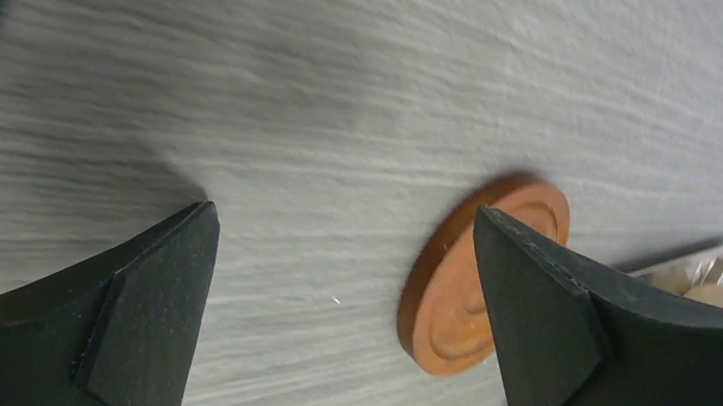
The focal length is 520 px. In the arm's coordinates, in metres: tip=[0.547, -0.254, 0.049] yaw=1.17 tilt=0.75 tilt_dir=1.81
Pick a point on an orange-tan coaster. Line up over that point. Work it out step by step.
Orange-tan coaster: at (447, 339)
Going straight down, the gripper lands at: (298, 180)
Offset right in the image ≈ 0.075 m
Offset up in the image ≈ -0.110 m
Image right, in the arm's axes = (cos(yaw), sin(yaw)) = (cos(1.17), sin(1.17)) = (0.390, 0.921)
Image up, in the arm's axes = (-sin(yaw), cos(yaw)) = (-0.921, 0.390)
Move = offset right × image right + offset up × image up = 0.075 × (0.390, 0.921) + (-0.110) × (-0.921, 0.390) = (0.131, 0.026) m
Target = tip + move = (0.547, -0.254) + (0.131, 0.026) = (0.678, -0.228) m
Distance to move = √(0.131² + 0.026²) = 0.134 m
Lined up to begin with (within 0.02 m)? 0.134 ≥ 0.02, so no
